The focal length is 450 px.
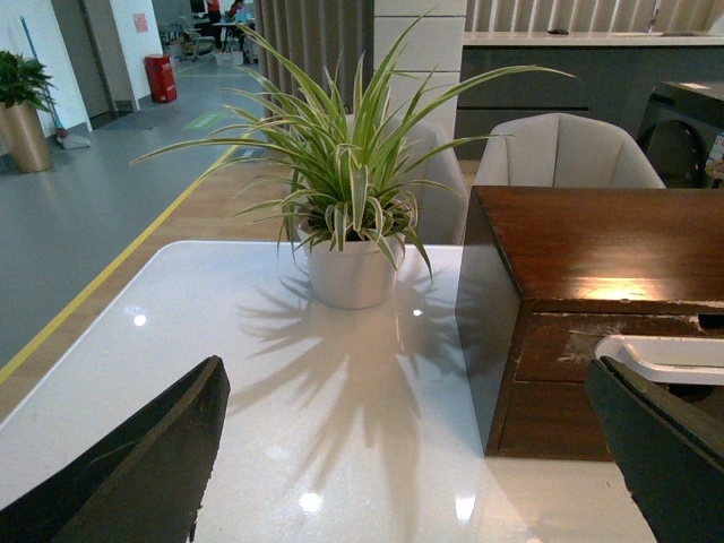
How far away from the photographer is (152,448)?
7.1 centimetres

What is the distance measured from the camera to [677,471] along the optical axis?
0.249 ft

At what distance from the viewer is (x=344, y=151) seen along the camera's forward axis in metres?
0.53

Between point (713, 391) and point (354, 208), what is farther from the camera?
point (354, 208)

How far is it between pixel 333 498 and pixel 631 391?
0.40 metres

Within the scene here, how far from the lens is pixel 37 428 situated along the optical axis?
50.4 cm

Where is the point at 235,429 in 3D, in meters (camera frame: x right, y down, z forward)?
(-0.140, 0.169, 0.502)

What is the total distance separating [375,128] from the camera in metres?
0.62

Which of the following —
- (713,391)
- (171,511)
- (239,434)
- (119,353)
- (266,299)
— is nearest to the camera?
(171,511)

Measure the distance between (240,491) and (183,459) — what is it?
0.41 m

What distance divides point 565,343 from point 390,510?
22.2 centimetres

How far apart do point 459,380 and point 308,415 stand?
19.4 centimetres

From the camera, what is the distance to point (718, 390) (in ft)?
1.33

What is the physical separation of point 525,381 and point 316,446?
0.23m

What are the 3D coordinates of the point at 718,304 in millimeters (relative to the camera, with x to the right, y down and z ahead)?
(287, 22, 359)

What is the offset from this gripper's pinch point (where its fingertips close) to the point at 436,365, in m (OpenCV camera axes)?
(0.089, 0.094, 0.492)

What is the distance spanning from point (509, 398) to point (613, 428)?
0.35 metres

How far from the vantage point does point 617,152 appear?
3.488ft

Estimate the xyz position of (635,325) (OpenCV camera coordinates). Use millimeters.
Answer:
(227, 39, 372)

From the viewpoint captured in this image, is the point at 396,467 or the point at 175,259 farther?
the point at 175,259

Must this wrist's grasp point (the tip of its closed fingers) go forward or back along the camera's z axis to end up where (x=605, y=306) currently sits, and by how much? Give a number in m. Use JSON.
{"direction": "forward", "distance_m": 0.260}

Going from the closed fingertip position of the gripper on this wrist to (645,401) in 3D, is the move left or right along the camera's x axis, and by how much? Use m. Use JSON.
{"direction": "right", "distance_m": 0.043}

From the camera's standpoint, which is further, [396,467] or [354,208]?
[354,208]

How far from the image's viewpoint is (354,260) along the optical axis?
630 mm

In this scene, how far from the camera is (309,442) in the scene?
48.8 cm

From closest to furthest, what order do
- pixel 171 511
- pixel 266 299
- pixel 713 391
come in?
pixel 171 511 < pixel 713 391 < pixel 266 299

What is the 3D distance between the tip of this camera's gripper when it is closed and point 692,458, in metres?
0.05
